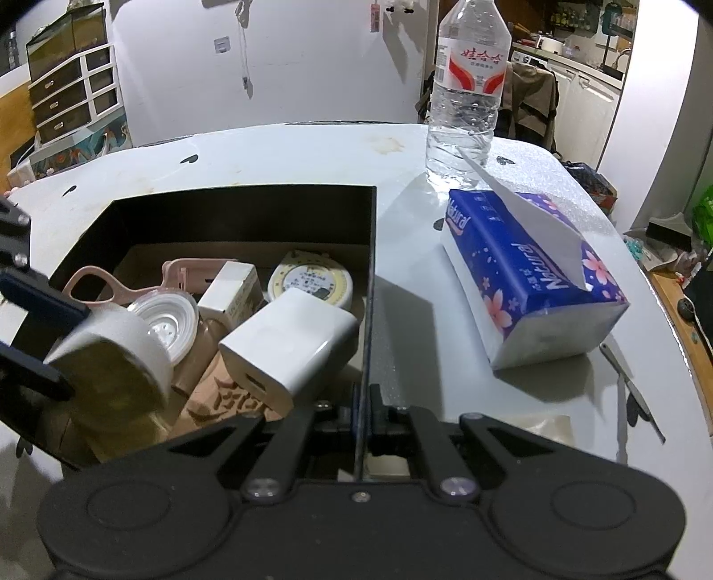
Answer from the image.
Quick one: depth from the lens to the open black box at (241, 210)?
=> 19.4 cm
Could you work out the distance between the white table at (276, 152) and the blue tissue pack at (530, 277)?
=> 33.6 cm
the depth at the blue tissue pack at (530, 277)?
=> 15.1 cm
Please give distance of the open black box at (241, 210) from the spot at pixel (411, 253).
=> 12.6 cm
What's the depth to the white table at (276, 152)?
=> 36.5 cm
